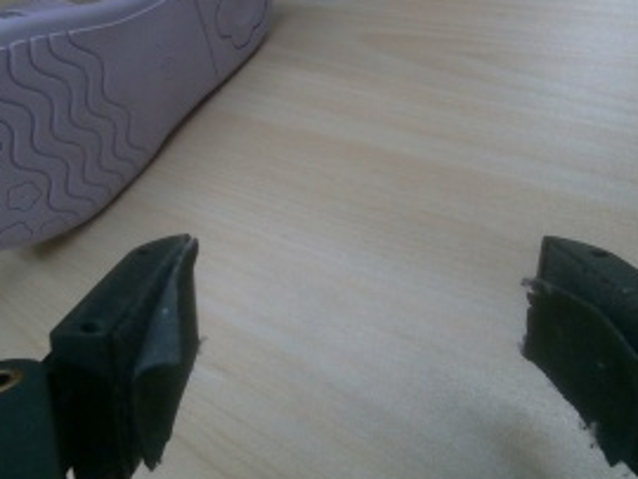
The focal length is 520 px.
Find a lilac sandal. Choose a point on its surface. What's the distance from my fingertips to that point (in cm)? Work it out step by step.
Where the fingertips would meet: at (356, 261), depth ~ 11.2 cm
Lilac sandal: at (12, 121), depth ~ 15.6 cm
Ahead = object depth - fingertip depth = 15.6 - 11.2 = 4.4 cm
Right of the fingertips ~ -10.1 cm
Down from the fingertips ~ -4.0 cm
Straight-line distance = sqrt(ahead**2 + right**2 + down**2) = sqrt(4.4**2 + (-10.1)**2 + (-4.0)**2) = 11.7 cm
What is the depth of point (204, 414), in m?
0.138
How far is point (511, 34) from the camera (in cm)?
21.3
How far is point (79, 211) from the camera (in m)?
0.185
